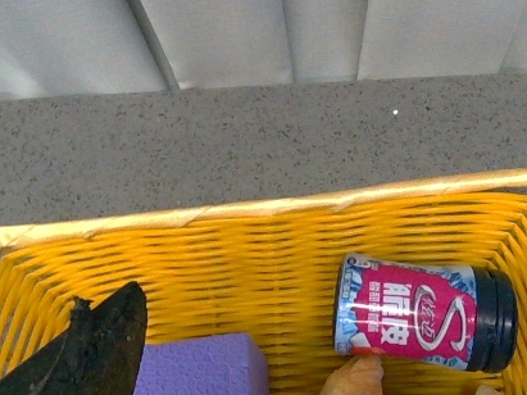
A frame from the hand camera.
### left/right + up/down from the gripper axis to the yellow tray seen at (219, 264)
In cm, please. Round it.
5 cm left / 9 cm down.

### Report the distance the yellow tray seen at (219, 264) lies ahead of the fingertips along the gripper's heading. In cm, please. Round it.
13 cm.

